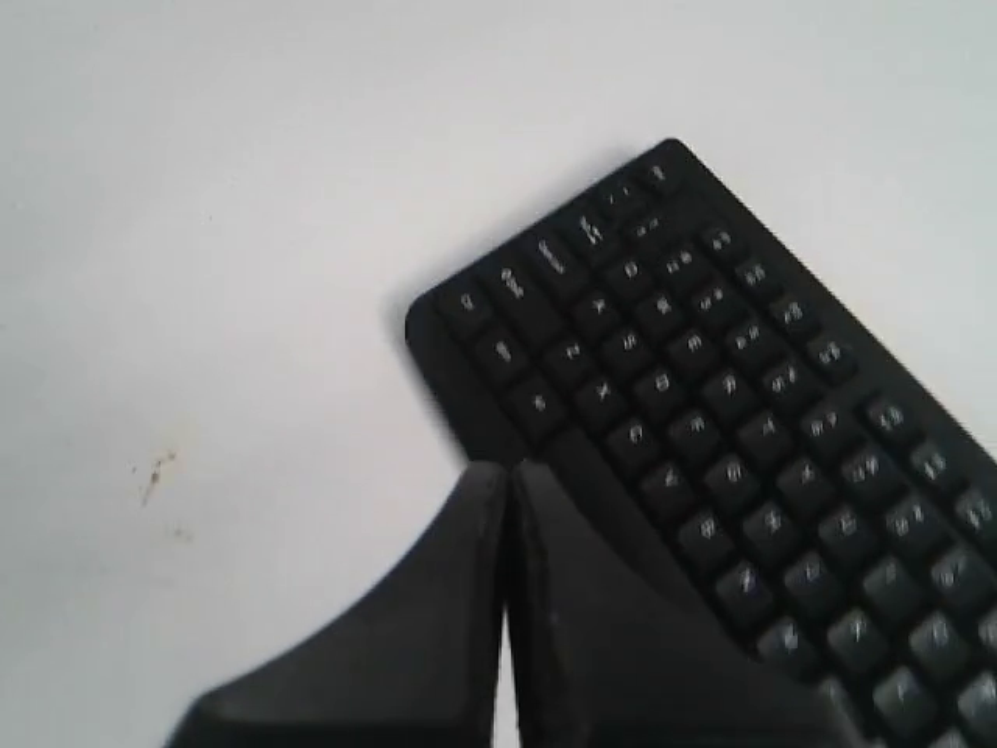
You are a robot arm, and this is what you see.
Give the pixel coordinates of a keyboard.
(717, 405)
